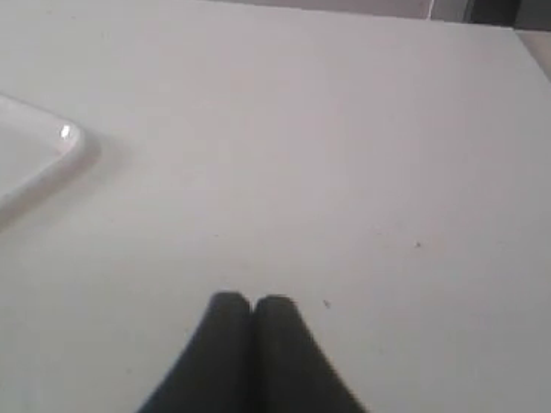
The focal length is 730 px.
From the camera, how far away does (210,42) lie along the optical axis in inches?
24.46

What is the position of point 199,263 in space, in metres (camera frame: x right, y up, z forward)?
(-0.041, -0.031, 0.394)

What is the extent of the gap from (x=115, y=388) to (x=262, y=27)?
41.8 centimetres

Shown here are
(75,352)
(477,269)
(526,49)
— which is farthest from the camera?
(526,49)

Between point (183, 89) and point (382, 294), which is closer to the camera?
point (382, 294)

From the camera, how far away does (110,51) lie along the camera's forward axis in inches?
23.16

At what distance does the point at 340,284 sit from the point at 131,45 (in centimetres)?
31.2

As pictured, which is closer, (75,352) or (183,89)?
(75,352)

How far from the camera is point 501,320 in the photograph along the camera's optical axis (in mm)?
388

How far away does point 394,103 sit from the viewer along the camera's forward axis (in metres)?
0.568

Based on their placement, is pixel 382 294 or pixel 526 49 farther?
pixel 526 49

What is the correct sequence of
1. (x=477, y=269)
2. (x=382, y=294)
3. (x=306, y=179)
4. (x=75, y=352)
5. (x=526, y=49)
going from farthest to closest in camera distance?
(x=526, y=49), (x=306, y=179), (x=477, y=269), (x=382, y=294), (x=75, y=352)

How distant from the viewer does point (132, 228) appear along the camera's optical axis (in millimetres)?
411

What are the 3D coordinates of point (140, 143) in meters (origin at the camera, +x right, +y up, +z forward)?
(-0.090, 0.042, 0.481)

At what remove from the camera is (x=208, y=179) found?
0.458 m

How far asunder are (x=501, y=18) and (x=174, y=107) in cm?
73.0

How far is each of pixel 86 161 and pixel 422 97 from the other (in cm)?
27.1

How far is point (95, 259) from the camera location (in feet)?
1.269

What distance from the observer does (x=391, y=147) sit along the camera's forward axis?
20.16 inches

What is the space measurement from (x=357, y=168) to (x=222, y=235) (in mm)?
119

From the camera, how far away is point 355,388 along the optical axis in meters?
0.339

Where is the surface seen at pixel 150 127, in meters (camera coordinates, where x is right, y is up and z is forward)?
(-0.086, 0.055, 0.500)

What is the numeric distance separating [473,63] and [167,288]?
393 mm
